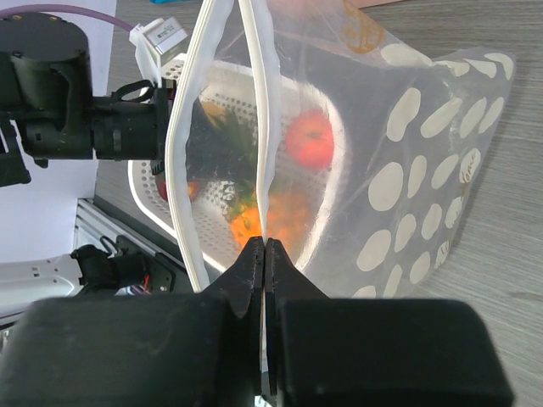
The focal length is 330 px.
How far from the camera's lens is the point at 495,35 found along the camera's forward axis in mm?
304

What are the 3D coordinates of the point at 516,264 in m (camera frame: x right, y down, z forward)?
(0.225, 0.056, 0.304)

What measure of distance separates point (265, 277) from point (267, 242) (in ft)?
0.12

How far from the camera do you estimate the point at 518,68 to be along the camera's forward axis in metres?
0.29

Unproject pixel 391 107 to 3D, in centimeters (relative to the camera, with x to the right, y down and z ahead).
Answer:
(6.3, -5.1, 17.4)

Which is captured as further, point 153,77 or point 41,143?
point 153,77

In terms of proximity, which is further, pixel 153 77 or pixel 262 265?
pixel 153 77

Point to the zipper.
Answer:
(176, 140)

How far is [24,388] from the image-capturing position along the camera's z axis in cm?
3.0

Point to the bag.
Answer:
(407, 153)

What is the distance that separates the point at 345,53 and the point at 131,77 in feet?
2.03

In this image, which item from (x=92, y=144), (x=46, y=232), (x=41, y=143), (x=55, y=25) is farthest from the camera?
(x=46, y=232)

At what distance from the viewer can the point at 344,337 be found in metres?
0.03

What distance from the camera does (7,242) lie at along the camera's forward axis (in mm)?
749

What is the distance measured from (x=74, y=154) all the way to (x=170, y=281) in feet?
1.22

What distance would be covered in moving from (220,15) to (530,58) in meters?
0.30

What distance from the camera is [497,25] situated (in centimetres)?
30.3

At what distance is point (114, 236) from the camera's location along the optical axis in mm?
732

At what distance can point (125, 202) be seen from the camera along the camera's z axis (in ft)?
2.31
